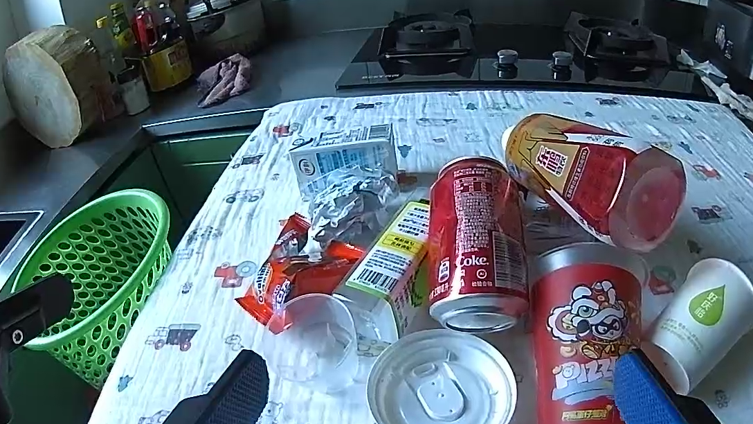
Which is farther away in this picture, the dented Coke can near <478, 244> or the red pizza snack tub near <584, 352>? dented Coke can
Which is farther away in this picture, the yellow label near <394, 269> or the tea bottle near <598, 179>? yellow label
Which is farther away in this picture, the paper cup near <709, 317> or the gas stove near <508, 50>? gas stove
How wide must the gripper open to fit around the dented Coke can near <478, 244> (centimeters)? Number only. 6.4
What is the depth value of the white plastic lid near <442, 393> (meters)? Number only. 0.265
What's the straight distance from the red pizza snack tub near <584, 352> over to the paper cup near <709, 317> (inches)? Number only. 3.7
